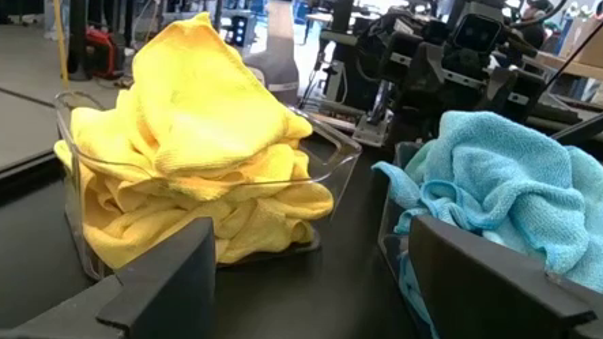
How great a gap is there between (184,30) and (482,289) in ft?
0.993

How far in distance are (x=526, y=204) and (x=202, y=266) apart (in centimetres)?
26.0

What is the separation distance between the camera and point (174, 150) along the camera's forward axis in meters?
0.290

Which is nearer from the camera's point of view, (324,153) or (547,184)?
(547,184)

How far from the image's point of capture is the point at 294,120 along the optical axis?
36.4 centimetres

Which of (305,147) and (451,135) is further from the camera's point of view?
(305,147)

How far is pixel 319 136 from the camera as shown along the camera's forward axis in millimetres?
805

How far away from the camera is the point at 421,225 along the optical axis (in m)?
0.100

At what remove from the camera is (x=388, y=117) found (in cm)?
80.4

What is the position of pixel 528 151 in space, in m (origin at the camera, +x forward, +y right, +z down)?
(0.329, 0.164, -0.013)

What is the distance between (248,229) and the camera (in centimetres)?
37.9

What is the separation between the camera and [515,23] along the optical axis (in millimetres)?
564

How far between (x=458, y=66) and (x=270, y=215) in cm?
32.1

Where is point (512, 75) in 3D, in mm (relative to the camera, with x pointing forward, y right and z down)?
(530, 245, -110)

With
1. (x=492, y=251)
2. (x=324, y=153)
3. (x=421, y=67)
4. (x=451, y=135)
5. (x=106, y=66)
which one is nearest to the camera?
(x=492, y=251)

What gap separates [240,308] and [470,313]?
27.7 cm

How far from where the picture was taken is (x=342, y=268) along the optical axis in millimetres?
418

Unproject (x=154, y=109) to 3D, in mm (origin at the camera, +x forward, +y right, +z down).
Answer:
(313, -107, -44)

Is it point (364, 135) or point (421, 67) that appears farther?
point (364, 135)

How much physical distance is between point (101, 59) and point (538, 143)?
4.108m

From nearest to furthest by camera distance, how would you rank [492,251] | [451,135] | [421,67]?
[492,251], [451,135], [421,67]

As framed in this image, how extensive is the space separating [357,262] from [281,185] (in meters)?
0.122

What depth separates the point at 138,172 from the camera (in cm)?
29.2
